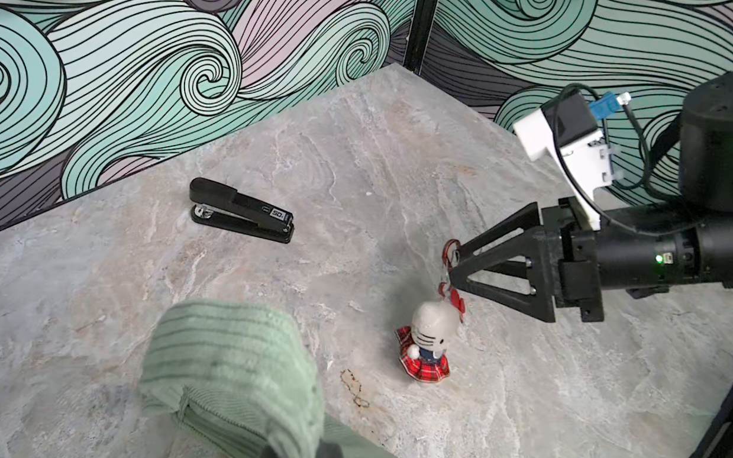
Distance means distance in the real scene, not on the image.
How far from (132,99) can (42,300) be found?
29.8cm

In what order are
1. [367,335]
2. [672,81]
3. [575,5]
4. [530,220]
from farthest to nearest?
[575,5] → [672,81] → [367,335] → [530,220]

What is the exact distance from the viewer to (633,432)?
18.30 inches

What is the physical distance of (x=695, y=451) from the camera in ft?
1.525

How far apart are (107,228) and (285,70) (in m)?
0.408

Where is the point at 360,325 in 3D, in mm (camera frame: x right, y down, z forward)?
(-11, 111, 488)

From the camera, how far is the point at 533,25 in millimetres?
752

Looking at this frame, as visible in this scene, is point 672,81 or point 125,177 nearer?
point 125,177

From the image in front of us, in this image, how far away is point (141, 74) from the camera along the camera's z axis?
0.544 m

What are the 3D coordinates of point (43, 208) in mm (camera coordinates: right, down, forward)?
(-494, -30, 536)

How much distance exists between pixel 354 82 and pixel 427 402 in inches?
24.19

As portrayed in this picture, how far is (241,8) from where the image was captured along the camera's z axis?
1.972 ft

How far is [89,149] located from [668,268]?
67.4 centimetres

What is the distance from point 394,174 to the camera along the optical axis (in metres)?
0.674

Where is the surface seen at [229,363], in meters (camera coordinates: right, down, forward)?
(-0.032, 0.029, 0.088)

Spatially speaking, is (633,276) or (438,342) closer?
(633,276)

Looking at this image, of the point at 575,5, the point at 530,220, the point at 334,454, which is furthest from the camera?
the point at 575,5

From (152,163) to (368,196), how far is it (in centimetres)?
36.6

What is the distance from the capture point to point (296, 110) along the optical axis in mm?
746

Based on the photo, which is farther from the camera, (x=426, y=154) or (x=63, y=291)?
(x=426, y=154)

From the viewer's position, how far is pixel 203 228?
0.544m

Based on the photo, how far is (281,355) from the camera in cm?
9.2

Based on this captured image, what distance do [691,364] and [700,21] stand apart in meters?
0.414
